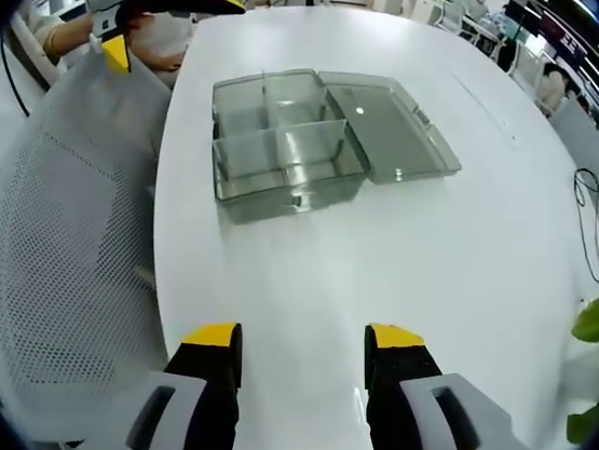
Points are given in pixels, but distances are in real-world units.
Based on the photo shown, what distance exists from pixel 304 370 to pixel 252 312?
60 mm

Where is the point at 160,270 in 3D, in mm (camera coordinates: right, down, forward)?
(-123, 40, 172)

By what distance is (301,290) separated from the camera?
17.1cm

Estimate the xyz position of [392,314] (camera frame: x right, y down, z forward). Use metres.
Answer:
(0.074, 0.072, 0.163)

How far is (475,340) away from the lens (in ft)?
0.489

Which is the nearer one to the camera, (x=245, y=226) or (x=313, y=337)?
(x=313, y=337)

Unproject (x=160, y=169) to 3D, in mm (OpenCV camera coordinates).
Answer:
(-155, -61, 214)

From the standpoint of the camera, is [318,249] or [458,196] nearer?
[318,249]

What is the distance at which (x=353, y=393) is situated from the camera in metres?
0.137

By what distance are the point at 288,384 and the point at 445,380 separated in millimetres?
128

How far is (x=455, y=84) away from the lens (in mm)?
327

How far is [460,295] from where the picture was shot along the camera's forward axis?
16.8 cm

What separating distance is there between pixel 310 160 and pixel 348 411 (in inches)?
8.93

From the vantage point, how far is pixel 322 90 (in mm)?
229

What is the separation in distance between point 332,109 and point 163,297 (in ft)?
0.771

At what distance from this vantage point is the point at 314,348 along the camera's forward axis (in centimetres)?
15.3

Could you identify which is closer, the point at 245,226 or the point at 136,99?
the point at 245,226

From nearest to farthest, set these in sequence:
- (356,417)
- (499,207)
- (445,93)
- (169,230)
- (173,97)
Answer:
(356,417) → (169,230) → (499,207) → (173,97) → (445,93)

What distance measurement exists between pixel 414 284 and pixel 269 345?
5.09 inches

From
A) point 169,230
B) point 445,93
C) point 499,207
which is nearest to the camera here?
point 169,230

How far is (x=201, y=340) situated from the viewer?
0.082m

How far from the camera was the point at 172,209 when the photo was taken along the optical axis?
195 mm

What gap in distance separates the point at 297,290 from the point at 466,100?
0.455m
